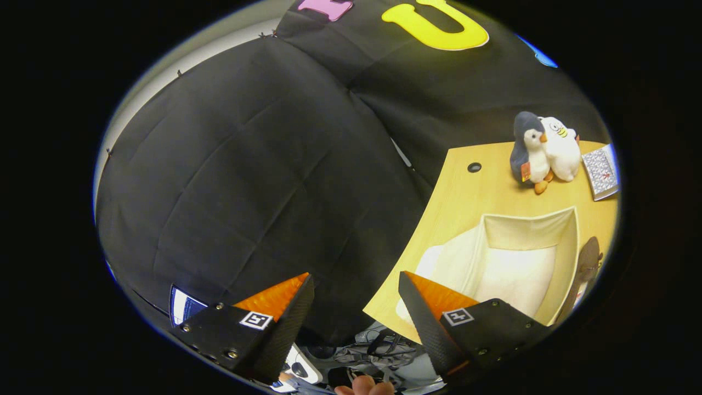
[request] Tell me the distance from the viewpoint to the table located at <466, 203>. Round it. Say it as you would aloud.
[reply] Forty-eight centimetres
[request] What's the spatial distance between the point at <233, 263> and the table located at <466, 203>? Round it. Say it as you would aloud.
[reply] Eighty-nine centimetres
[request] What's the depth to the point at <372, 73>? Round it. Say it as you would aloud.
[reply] Fifty-eight centimetres
